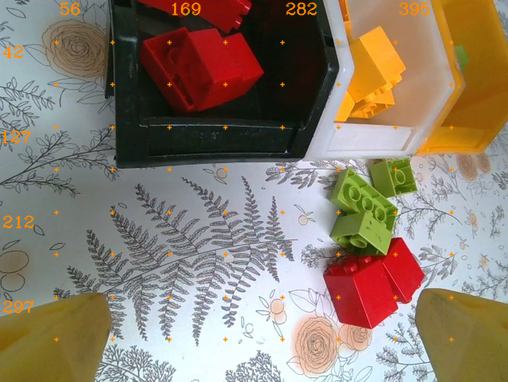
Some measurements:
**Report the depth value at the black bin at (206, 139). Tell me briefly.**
That's 17.5 centimeters.

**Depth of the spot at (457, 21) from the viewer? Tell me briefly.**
About 33.3 centimeters.

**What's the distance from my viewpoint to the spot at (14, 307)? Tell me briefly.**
Its depth is about 14.9 centimeters.

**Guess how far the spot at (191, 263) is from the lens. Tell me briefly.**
That's 19.4 centimeters.

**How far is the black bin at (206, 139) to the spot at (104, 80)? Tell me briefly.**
My estimate is 7.9 centimeters.

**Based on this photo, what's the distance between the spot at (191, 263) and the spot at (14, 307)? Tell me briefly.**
Estimated: 9.0 centimeters.

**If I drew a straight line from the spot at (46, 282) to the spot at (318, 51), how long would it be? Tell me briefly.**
Close to 19.5 centimeters.

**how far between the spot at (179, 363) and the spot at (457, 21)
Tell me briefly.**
approx 41.7 centimeters

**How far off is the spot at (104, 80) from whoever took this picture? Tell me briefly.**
Maybe 19.0 centimeters.

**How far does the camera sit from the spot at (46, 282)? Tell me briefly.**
I'd estimate 15.7 centimeters.

